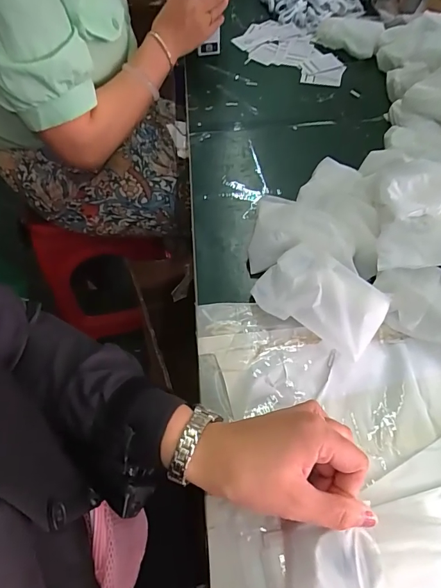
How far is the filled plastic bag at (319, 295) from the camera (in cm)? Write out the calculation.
Edge pixels: (268, 268), (374, 335)
Real size: about 12.7 cm
Size in the image = sqrt((374 - 268)^2 + (335 - 268)^2) = 125 px
Focal length: about 410 px
Depth = focal length * real size / size in the image = 410 * 12.7 / 125 = 41.7 cm
